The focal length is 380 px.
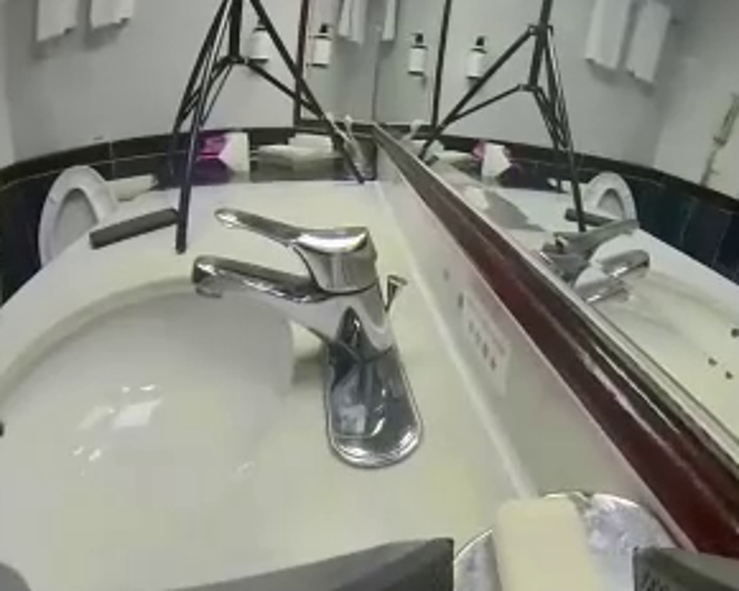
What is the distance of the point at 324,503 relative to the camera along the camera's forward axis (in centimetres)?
23.2

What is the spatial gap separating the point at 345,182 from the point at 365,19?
0.827 meters

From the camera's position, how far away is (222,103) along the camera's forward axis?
1397 mm

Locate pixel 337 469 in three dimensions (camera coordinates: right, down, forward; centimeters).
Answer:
(-2.7, 11.4, 25.4)

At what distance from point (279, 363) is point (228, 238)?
373 mm

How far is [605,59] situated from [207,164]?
156.2 cm

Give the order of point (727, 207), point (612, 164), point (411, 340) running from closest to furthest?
point (411, 340)
point (727, 207)
point (612, 164)

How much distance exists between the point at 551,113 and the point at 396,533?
851 mm

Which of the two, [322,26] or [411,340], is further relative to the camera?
[322,26]

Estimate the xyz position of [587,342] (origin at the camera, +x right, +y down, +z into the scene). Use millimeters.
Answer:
(94, 20, 149)

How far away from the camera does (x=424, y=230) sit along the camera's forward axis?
478mm

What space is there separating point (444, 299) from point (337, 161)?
0.946 metres

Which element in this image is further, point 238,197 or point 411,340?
point 238,197

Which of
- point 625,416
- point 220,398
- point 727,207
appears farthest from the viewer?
point 727,207

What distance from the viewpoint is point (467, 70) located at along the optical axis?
4.524ft

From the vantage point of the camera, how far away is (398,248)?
60.5 centimetres

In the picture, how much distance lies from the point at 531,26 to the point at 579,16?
91.0 cm

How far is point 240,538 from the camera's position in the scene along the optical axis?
216 mm

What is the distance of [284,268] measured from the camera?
555 mm

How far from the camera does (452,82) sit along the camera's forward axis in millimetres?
1418

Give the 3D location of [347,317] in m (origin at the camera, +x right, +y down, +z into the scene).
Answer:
(-0.018, 0.018, 0.334)

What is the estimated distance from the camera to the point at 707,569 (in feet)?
0.164

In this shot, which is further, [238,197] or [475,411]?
[238,197]
